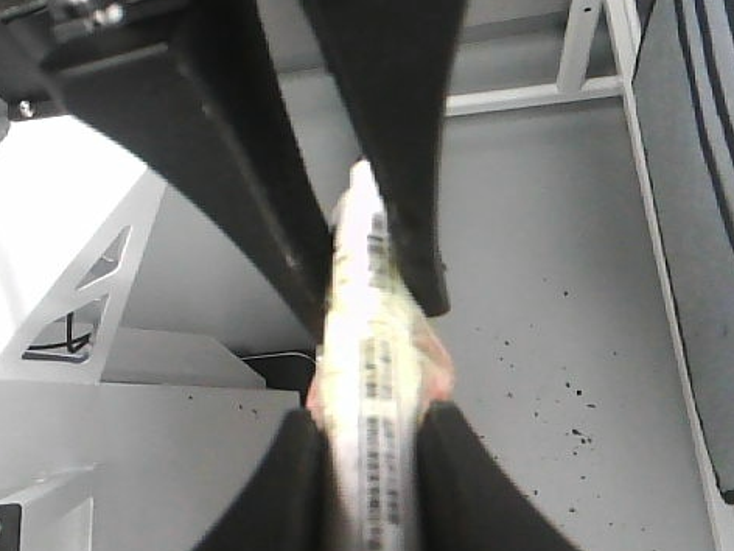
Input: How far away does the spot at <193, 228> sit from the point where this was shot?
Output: 129.3 cm
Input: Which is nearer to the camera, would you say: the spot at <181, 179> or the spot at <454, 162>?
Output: the spot at <181, 179>
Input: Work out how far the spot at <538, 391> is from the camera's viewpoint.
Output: 109.7 cm
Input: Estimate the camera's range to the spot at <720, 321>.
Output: 55.3 cm
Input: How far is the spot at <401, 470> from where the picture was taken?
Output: 10.2 cm
